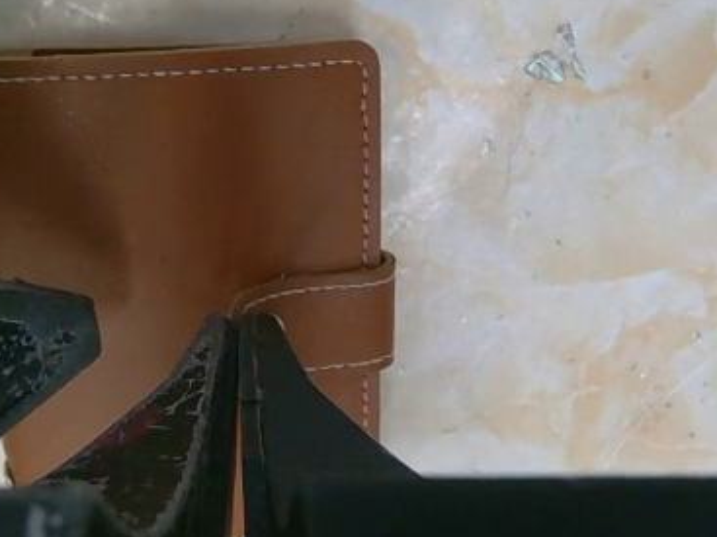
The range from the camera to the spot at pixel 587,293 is 0.191 meters.
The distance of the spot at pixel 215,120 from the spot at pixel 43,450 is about 0.078 meters.
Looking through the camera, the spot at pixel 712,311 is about 0.197 meters away.
